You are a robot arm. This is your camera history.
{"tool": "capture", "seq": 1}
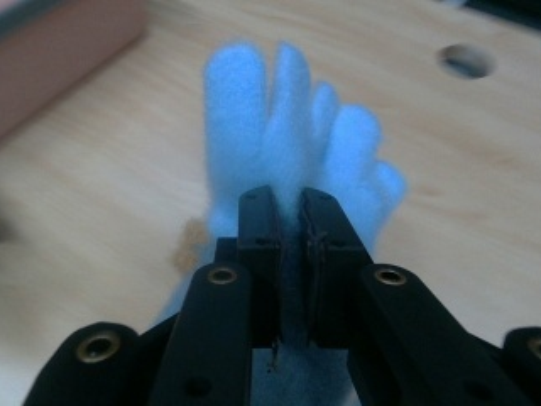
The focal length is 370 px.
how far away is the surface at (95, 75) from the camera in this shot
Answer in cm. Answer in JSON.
{"estimate_cm": 32.1}

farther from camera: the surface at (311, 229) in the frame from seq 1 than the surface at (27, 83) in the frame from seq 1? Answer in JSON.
{"estimate": false}

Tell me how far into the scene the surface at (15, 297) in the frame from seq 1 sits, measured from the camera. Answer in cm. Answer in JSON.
{"estimate_cm": 21.9}

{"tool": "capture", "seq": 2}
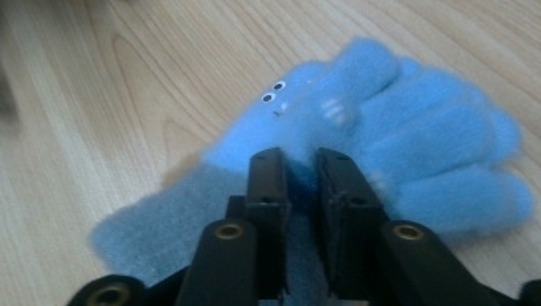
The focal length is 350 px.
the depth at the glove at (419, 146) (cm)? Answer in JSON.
{"estimate_cm": 9.6}

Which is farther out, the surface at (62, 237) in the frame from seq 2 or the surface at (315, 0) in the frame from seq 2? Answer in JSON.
{"estimate": "surface at (315, 0) in the frame from seq 2"}

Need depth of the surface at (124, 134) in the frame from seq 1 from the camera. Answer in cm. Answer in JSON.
{"estimate_cm": 28.9}

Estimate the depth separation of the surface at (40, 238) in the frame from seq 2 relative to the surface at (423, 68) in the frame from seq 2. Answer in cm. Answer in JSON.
{"estimate_cm": 2.3}

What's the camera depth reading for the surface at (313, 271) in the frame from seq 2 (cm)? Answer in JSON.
{"estimate_cm": 8.6}

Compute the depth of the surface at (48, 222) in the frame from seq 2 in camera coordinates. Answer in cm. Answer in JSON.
{"estimate_cm": 14.1}

